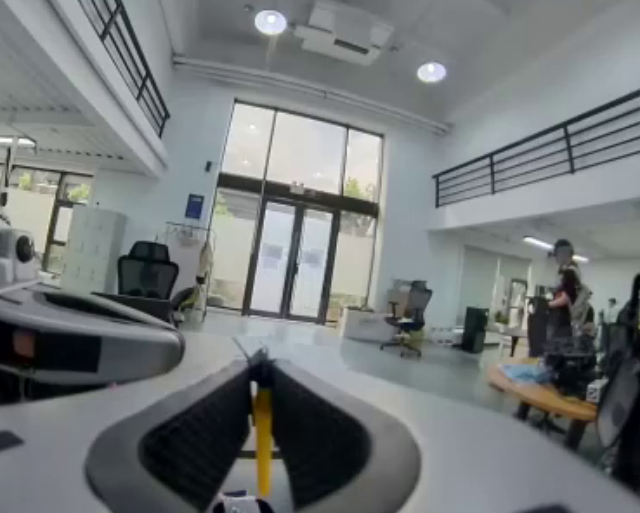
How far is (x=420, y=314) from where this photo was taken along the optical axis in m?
4.25

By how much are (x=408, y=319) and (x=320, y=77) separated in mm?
4919

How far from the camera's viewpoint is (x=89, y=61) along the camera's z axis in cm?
134.9

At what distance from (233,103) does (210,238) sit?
279.3cm

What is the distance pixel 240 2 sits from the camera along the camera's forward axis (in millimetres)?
3241

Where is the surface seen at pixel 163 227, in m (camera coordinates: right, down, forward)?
(-2.664, -0.456, 3.954)

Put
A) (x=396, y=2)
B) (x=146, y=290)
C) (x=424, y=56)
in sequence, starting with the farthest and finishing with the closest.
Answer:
(x=424, y=56), (x=396, y=2), (x=146, y=290)

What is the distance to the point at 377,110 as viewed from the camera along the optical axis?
5.23 meters

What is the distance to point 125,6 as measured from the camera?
5.621 feet

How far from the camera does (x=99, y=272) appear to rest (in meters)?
3.37

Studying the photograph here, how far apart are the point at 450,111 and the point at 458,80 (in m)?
0.74

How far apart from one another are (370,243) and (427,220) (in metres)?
1.47

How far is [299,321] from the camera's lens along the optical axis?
17.272 feet

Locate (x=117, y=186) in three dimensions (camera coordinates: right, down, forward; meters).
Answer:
(-3.658, -1.232, 3.740)

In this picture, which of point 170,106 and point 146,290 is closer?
point 146,290

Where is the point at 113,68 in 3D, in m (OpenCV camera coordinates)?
(-1.984, -1.868, 1.679)

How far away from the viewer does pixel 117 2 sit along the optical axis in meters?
1.46

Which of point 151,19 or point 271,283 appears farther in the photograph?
point 271,283

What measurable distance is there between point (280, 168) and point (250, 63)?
229.4cm

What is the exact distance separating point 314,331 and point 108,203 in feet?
14.72

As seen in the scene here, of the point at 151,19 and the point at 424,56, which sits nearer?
the point at 151,19

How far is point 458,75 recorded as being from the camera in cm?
490.6

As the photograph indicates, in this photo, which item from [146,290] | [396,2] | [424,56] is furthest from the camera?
[424,56]
